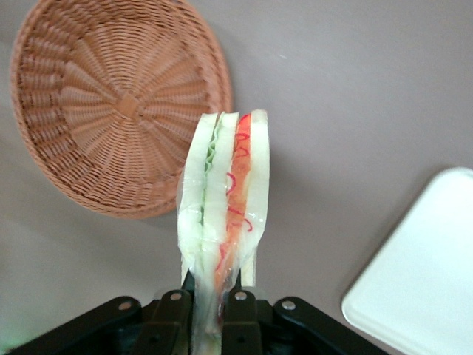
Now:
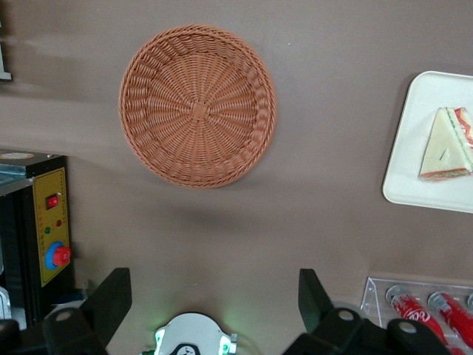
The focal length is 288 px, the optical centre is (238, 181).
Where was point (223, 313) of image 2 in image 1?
out of view
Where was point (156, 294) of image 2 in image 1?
[17, 312]
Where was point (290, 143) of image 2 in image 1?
hidden
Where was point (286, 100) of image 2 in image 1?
hidden
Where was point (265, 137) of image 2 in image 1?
hidden
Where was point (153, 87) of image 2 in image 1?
[76, 49]
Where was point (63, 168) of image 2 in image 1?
out of view
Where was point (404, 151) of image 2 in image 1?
[391, 263]
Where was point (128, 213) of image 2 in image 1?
[8, 202]
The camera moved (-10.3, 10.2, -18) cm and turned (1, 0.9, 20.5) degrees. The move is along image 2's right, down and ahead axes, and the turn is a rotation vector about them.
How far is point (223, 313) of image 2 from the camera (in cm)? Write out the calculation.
Same point in image 1: out of view, so can't triangulate
Estimated depth: about 70.1 cm
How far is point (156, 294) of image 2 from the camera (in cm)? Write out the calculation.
Same point in image 1: (17, 312)
Lens distortion: small
Without the rotation = (17, 312) rotated by (-1, -0.9, -20.5) degrees = (70, 391)
Shift in y = 391 - 294 = 97 px
Pixels from centre = 391 - 181 = 210 px
Depth = (focal length * move down - pixels from centre * move ahead) / shift = (288 * 10.2 - 210 * (-18)) / 97 = (2937.6 - (-3780)) / 97 = 6717.6 / 97 = 69.3 cm
